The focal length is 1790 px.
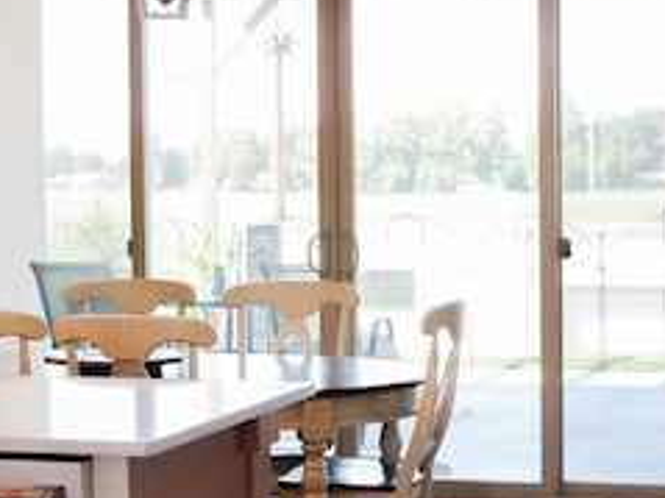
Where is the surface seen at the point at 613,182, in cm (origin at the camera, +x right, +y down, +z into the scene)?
(113, -27, 715)

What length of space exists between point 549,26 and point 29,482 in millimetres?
4250

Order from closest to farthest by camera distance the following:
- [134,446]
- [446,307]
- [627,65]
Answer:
[134,446]
[446,307]
[627,65]

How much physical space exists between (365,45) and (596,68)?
954mm

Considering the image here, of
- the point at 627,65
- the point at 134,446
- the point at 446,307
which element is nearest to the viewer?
the point at 134,446

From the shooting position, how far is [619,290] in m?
7.18

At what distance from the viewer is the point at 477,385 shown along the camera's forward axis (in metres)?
7.37

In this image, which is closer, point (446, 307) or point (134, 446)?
point (134, 446)

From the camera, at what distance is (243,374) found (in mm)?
5322

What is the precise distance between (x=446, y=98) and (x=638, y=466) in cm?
167

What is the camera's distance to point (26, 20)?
7.85m

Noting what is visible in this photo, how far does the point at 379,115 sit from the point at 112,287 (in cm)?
169

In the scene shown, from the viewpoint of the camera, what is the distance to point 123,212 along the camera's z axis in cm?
775

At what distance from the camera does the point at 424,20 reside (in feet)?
23.9

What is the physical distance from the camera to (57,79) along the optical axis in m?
7.84

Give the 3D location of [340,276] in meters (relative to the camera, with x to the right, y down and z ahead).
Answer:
(0.04, 0.12, 7.43)

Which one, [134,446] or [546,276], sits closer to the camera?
[134,446]

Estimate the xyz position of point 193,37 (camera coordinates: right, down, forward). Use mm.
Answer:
(-590, -898, 7619)

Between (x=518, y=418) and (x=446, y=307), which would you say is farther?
(x=518, y=418)

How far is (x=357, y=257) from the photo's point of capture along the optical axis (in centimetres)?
744

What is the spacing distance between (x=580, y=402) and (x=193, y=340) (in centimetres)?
290

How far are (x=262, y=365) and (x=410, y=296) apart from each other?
2.00 meters

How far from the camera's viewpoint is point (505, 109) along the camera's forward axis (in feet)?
23.8
